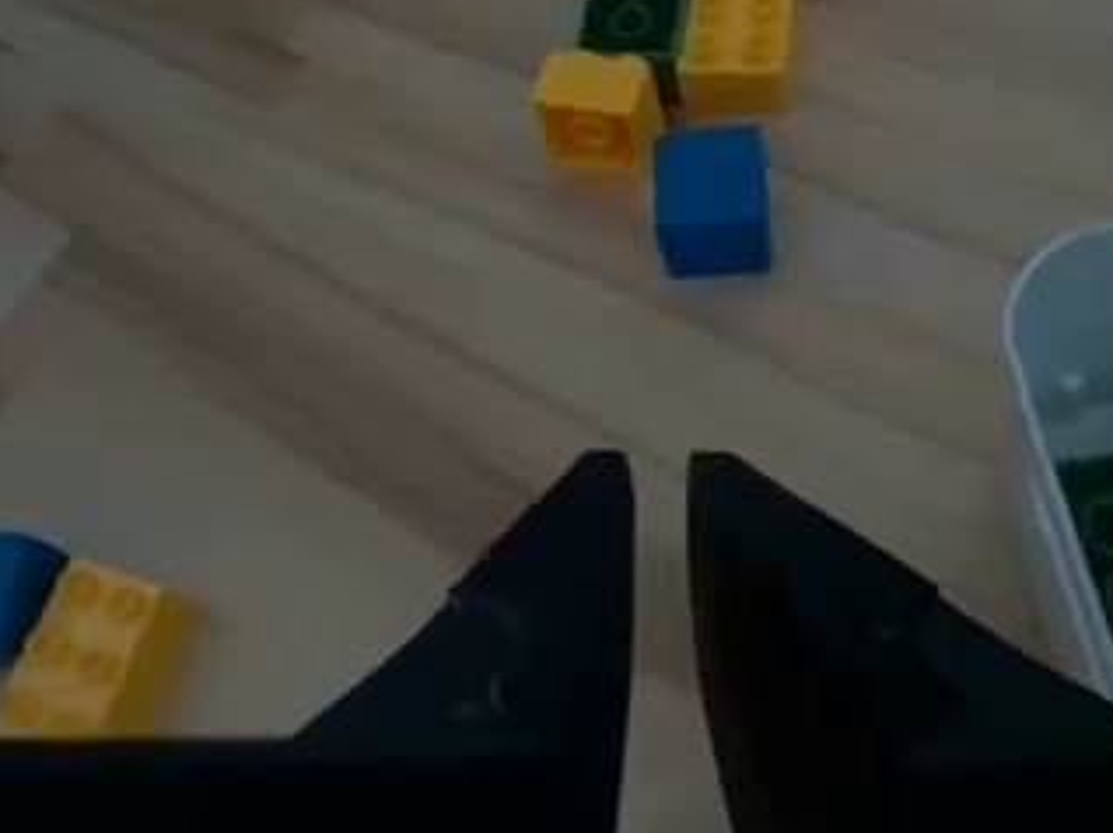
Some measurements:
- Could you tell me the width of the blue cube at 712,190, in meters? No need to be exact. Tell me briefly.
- The blue cube at 712,190: about 0.03m.
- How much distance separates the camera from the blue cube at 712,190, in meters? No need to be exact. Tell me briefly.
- 0.30m.
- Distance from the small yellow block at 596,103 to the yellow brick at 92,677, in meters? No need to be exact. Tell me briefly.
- I get 0.20m.
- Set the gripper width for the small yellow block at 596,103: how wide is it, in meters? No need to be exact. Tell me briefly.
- I'd estimate 0.04m.
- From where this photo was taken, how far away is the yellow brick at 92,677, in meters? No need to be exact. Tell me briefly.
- 0.29m from the camera.
